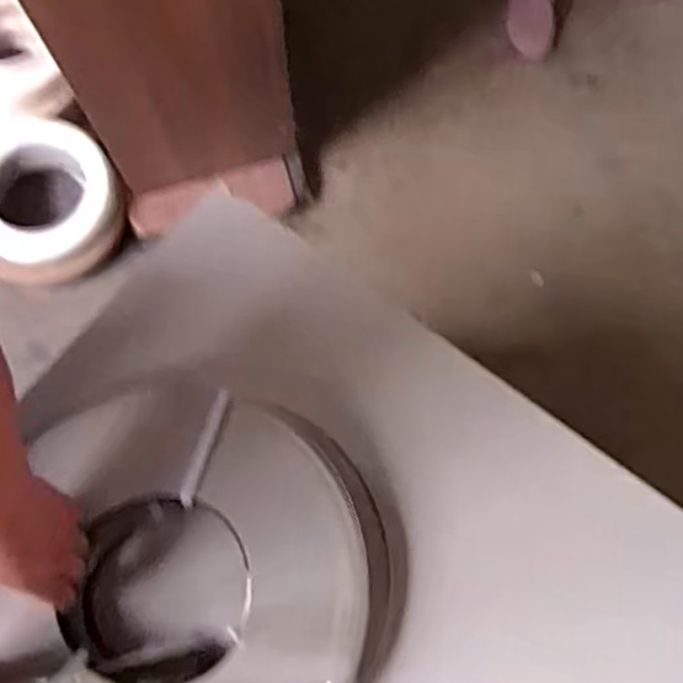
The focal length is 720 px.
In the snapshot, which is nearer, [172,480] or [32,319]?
[172,480]

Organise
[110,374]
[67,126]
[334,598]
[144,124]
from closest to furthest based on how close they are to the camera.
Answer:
[334,598], [110,374], [144,124], [67,126]

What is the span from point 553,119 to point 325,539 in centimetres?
126.7

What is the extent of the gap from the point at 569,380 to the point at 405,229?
483 mm

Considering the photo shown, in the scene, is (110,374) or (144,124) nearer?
(110,374)

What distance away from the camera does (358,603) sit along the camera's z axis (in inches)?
29.19

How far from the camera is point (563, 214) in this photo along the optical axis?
5.236ft

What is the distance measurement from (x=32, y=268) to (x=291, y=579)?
966 mm

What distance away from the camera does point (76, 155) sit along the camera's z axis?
4.873 feet

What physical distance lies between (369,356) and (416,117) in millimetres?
1016

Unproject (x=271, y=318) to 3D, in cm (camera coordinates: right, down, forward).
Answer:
(-8.5, -3.2, 86.9)

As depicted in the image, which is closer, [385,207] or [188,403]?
[188,403]

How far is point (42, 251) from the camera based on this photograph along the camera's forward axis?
143.6cm

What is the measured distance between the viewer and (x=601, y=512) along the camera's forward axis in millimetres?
852

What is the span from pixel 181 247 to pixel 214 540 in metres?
0.36

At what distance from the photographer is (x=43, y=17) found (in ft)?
3.40

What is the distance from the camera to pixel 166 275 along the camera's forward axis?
89.0 centimetres

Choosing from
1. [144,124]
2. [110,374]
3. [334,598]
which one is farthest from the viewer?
[144,124]

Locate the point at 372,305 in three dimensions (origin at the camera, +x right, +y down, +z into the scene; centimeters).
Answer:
(3.7, -4.7, 87.3)

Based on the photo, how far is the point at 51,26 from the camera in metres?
1.04

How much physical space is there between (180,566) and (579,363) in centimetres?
103.9

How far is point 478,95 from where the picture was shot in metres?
1.69

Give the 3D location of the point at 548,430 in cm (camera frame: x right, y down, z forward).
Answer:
(23.9, 9.9, 83.7)
